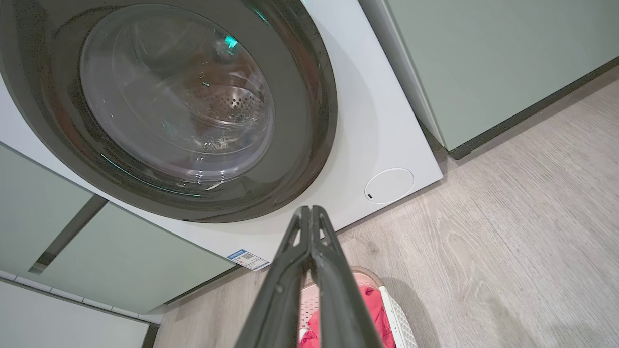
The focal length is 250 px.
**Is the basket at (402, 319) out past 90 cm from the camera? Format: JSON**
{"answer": false}

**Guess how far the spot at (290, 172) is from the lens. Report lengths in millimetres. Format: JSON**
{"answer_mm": 470}

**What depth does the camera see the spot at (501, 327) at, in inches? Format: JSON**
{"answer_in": 14.9}

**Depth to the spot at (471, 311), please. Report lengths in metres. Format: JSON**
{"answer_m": 0.417}

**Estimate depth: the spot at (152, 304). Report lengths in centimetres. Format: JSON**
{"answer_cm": 88.4}

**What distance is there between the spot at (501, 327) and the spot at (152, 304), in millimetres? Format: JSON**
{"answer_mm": 1044}

